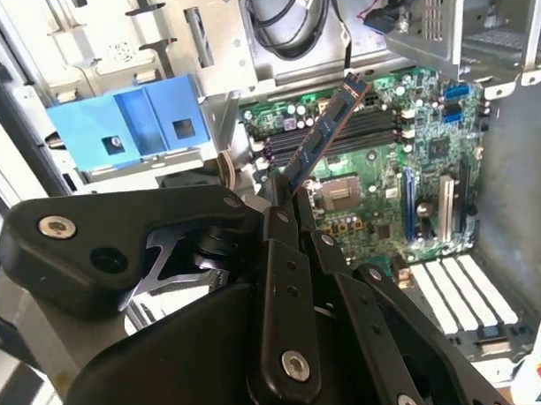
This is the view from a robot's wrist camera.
Seen from the camera, the surface at [471, 194] lies at a depth of 40.4 centimeters.
In camera coordinates, the surface at [424, 328] has a depth of 9.6 centimeters.
Seen from the camera, the surface at [167, 102] lies at a depth of 18.9 centimeters.
The surface at [148, 357] sits 5.9 centimeters from the camera.
The distance between the lens and the surface at [63, 278] is 6.3 centimeters.
Along the camera's viewing axis, the surface at [186, 277] is 10.2 centimeters out.
